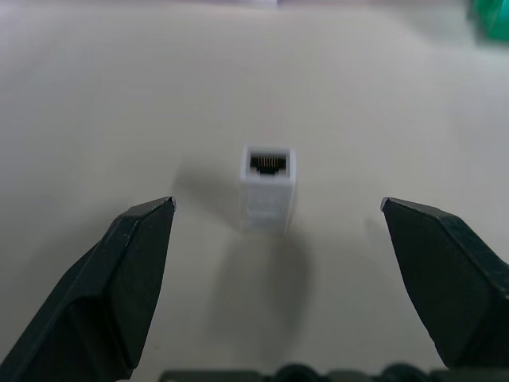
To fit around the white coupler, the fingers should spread 2.2 centimetres.
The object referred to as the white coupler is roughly 3.5 centimetres long.
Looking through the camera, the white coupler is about 12.9 centimetres away.
